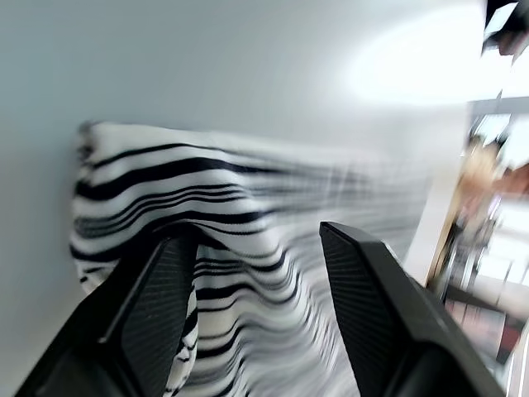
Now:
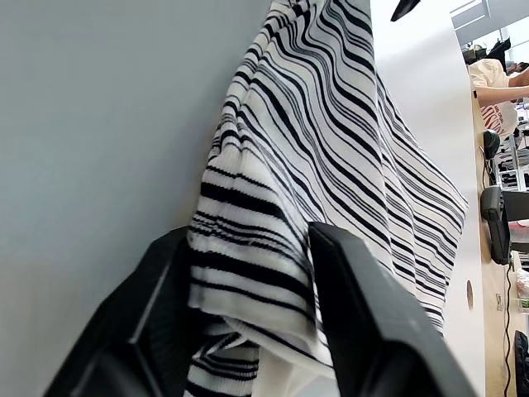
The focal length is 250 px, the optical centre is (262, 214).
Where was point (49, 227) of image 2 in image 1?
out of view
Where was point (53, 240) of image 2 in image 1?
out of view
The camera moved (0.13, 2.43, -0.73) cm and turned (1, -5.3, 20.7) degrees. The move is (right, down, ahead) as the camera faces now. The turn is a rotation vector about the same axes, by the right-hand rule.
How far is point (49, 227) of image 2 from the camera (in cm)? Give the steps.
Match in image 1: out of view, so can't triangulate
Depth by eye ≈ 7.3 cm
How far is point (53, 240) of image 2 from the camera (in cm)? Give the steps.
Match in image 1: out of view, so can't triangulate
Depth by eye ≈ 7.4 cm
